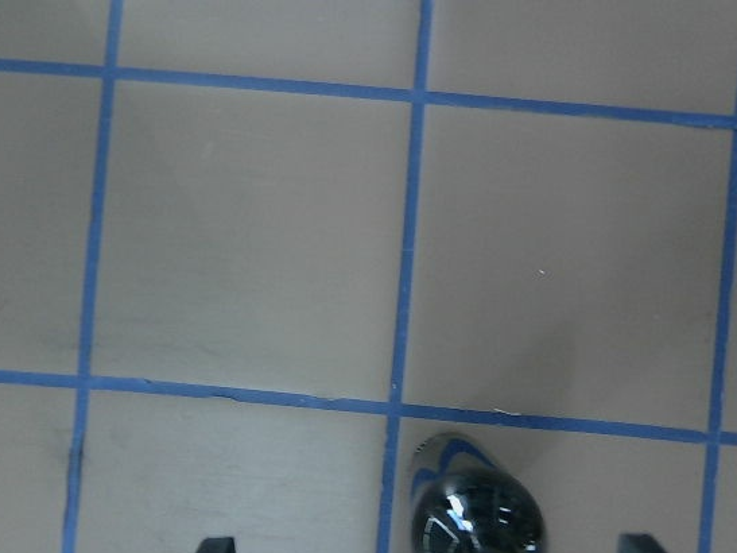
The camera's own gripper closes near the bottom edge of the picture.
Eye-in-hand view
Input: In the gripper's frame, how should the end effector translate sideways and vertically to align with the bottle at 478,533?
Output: right: 3.9 centimeters / down: 5.9 centimeters
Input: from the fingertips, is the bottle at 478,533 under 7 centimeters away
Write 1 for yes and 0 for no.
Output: 0
